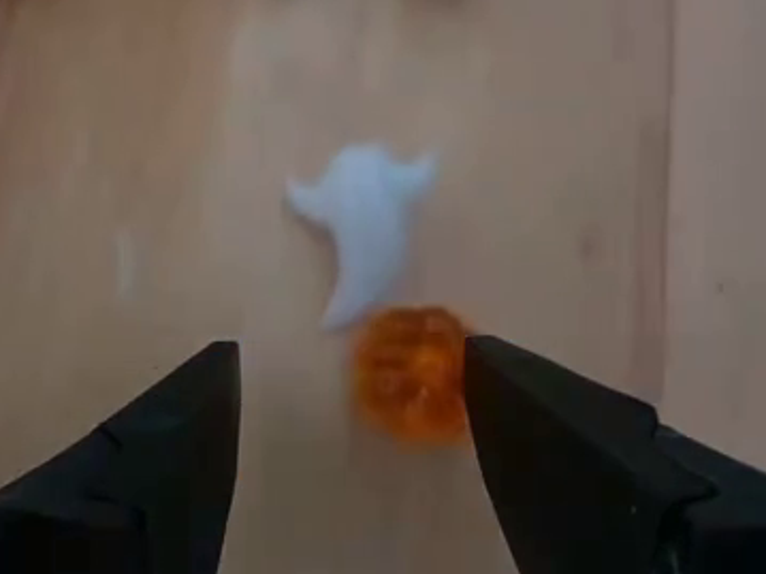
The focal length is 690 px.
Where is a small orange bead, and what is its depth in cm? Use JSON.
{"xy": [410, 372], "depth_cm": 11.7}
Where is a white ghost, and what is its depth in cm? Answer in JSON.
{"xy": [363, 225], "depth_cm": 12.4}
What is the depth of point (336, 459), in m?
0.120
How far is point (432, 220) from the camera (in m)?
0.131
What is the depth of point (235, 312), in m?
0.122
